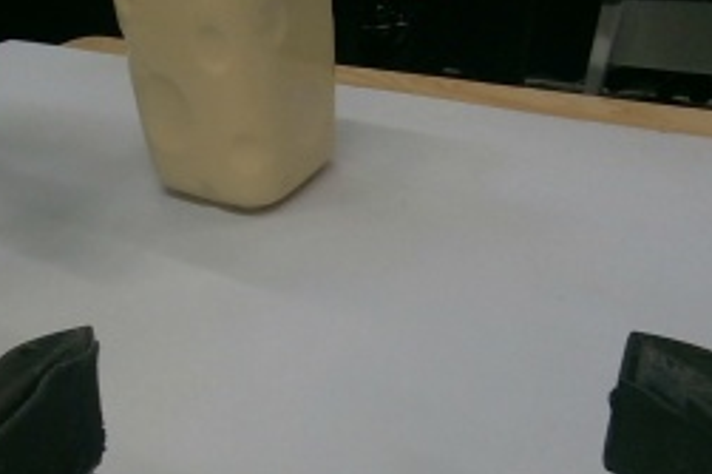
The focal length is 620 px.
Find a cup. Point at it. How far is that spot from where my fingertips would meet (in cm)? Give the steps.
Where the fingertips would meet: pixel (339, 376), depth ≈ 11.2 cm
Cup: pixel (239, 86), depth ≈ 26.7 cm
Forward = object depth − fingertip depth = 26.7 − 11.2 = 15.5 cm
Right of the fingertips ≈ -3.1 cm
Down from the fingertips ≈ -11.4 cm
Total distance = √(forward² + right² + down²) = √(15.5² + (-3.1)² + (-11.4)²) = 19.5 cm
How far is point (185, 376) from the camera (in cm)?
23.0
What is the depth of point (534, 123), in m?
0.373
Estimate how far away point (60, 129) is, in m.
0.424
